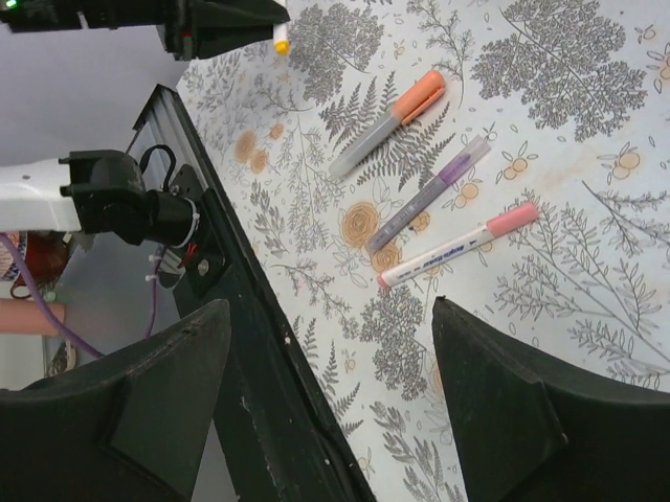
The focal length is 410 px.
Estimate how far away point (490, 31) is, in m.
0.307
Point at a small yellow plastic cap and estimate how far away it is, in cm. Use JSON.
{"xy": [283, 46], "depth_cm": 34.8}
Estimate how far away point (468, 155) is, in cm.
29.2
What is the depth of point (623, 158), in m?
0.235
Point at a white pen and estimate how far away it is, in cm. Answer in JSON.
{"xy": [521, 214], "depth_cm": 25.9}
